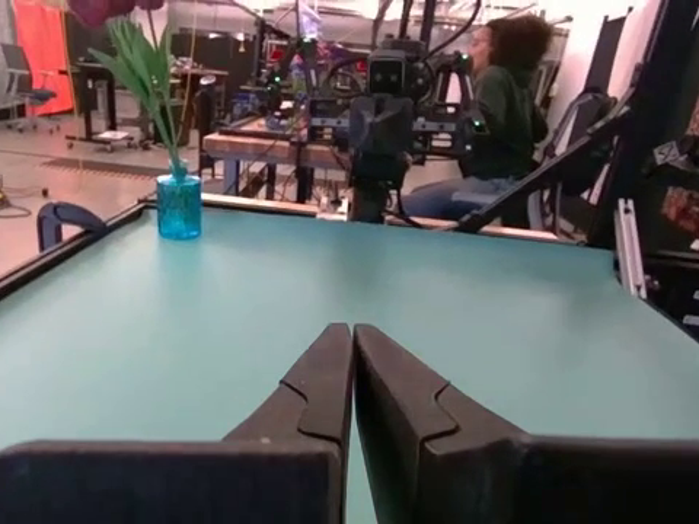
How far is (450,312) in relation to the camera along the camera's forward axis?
0.535 metres

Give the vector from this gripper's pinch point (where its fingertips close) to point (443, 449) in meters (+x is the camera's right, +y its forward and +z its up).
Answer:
(0.010, -0.052, -0.002)

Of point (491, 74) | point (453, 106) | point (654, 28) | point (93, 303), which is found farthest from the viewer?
point (491, 74)

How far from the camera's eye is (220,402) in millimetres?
348

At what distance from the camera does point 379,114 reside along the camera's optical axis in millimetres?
557

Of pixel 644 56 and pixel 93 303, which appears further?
pixel 644 56

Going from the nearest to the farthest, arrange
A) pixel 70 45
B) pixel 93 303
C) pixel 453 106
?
pixel 93 303
pixel 453 106
pixel 70 45

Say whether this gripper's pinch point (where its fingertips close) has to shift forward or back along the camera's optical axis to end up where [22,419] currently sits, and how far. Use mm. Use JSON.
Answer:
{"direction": "forward", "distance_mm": 192}

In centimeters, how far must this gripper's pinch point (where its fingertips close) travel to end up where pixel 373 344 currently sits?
1.8

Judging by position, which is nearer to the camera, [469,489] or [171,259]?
[469,489]

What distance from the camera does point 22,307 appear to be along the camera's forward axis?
1.417 ft

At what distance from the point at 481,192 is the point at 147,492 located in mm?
2200

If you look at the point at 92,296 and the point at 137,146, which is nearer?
the point at 92,296

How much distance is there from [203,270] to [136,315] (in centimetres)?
12.8

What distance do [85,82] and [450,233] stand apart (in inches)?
226.35

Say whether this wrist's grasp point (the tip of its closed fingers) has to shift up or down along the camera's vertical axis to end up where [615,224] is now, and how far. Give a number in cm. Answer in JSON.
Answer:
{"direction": "up", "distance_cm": 7.5}

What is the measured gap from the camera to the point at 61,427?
0.991 feet

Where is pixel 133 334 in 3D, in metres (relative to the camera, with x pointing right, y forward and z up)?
(-0.198, 0.416, -0.066)

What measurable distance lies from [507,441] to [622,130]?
76.8 cm

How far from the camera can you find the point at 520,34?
2.110 m

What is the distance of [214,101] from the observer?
4.525 m

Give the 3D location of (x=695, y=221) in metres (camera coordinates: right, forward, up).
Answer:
(1.835, 2.647, 0.213)

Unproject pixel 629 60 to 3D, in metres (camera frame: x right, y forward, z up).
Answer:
(1.955, 3.454, 1.413)

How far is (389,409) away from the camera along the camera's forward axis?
7.5 cm

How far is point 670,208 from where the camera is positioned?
9.309 ft

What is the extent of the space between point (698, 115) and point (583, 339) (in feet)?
9.597

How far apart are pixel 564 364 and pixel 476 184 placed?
1833 millimetres
